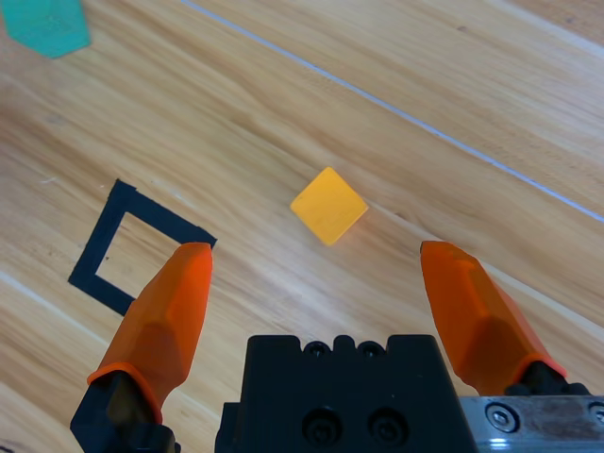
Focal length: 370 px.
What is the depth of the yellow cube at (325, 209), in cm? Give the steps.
Actual size: about 3.9 cm
Edge pixels: (307, 227), (349, 186)
Size in pixels = sqrt((349 - 307)^2 + (227 - 186)^2) = 59 px
Distance from the camera = focal length * actual size / size in pixels = 370 * 3.9 / 59 = 24.5 cm
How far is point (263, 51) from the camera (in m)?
0.288
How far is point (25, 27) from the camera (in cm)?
27.8
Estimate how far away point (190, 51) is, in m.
0.298
